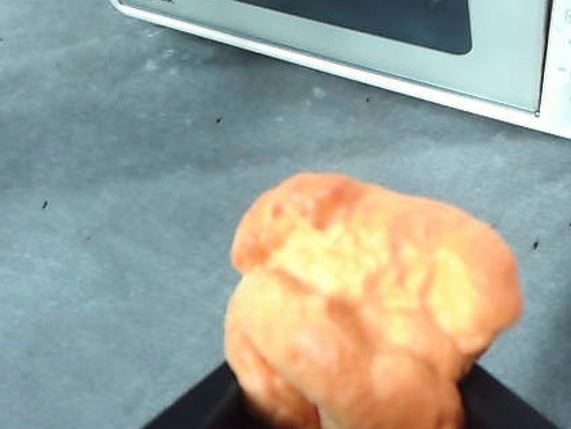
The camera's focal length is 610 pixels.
1. Would you say the surface at column 268, row 177 is behind the bread at column 368, row 309, depth-wise, from the camera's view? True or false?
True.
2. Give me the depth of the surface at column 249, row 200. Answer in millimetres.
Roughly 368 mm.
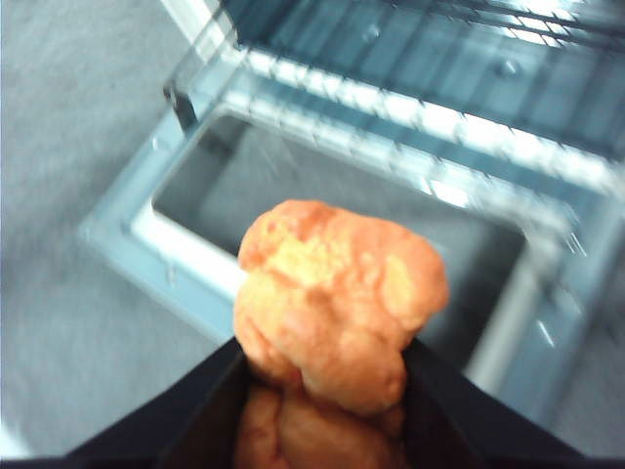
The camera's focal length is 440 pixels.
3. Would you say the open door at column 187, row 249 is behind the bread at column 337, row 294, depth-wise, from the camera's view? True or false?
True.
4. Give me the depth of the surface at column 141, row 266. Answer in millimetres.
Roughly 325 mm.
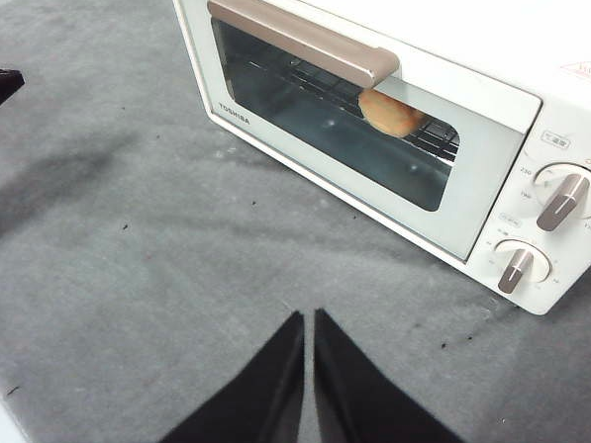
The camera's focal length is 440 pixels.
5. Would you say the bread at column 390, row 114 is behind the handle at column 304, row 39, depth-wise, from the camera's view? True or false?
True.
6. Give me the depth of the oven at column 497, row 195. Answer in millimetres.
Roughly 275 mm.
